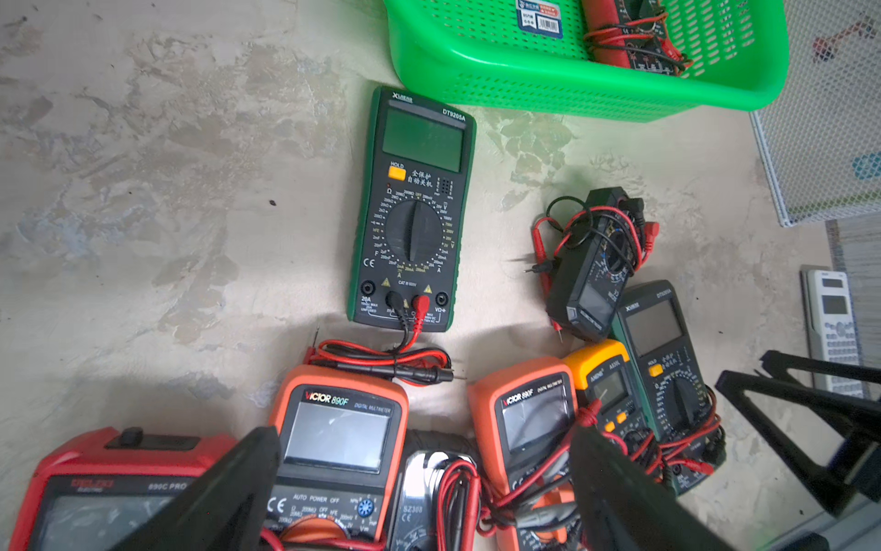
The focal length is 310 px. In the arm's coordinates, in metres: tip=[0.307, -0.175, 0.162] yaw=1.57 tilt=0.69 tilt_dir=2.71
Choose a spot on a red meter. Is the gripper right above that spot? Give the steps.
Red meter: at (111, 477)
Spot straight below the gripper: (375, 379)
Gap right in the image ~ -0.122 m
Gap up in the image ~ -0.033 m
Image right, in the arm's axes = (cos(yaw), sin(yaw)) = (cos(1.57), sin(1.57)) = (0.001, 1.000)
Image up, in the arm's axes = (-sin(yaw), cos(yaw)) = (-1.000, 0.001)
Move = gap right * image right + gap up * image up = -0.122 * (0.001, 1.000) + (-0.033) * (-1.000, 0.001) = (0.033, -0.122) m
Goal = tip + move = (0.307, -0.175) + (0.033, -0.122) = (0.340, -0.297) m
Length of the move = sqrt(0.033**2 + (-0.122)**2) = 0.126 m
Lined up (within 0.02 m)? 0.126 >= 0.02, so no
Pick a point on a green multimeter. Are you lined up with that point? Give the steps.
Green multimeter: at (420, 138)
Spot straight below the gripper: (375, 379)
Gap right in the image ~ 0.032 m
Gap up in the image ~ 0.161 m
Image right, in the arm's axes = (cos(yaw), sin(yaw)) = (cos(1.57), sin(1.57)) = (0.001, 1.000)
Image up, in the arm's axes = (-sin(yaw), cos(yaw)) = (-1.000, 0.001)
Move = gap right * image right + gap up * image up = 0.032 * (0.001, 1.000) + 0.161 * (-1.000, 0.001) = (-0.161, 0.032) m
Goal = tip + move = (0.307, -0.175) + (-0.161, 0.032) = (0.146, -0.143) m
Length of the move = sqrt((-0.161)**2 + 0.032**2) = 0.164 m
Lined up (within 0.02 m)? 0.164 >= 0.02, so no
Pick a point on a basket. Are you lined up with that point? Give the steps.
Basket: at (466, 58)
Spot straight below the gripper: (375, 379)
Gap right in the image ~ 0.036 m
Gap up in the image ~ 0.168 m
Image right, in the arm's axes = (cos(yaw), sin(yaw)) = (cos(1.57), sin(1.57)) = (0.001, 1.000)
Image up, in the arm's axes = (-sin(yaw), cos(yaw)) = (-1.000, 0.001)
Move = gap right * image right + gap up * image up = 0.036 * (0.001, 1.000) + 0.168 * (-1.000, 0.001) = (-0.168, 0.036) m
Goal = tip + move = (0.307, -0.175) + (-0.168, 0.036) = (0.139, -0.139) m
Length of the move = sqrt((-0.168)**2 + 0.036**2) = 0.172 m
Lined up (within 0.02 m)? 0.172 >= 0.02, so no
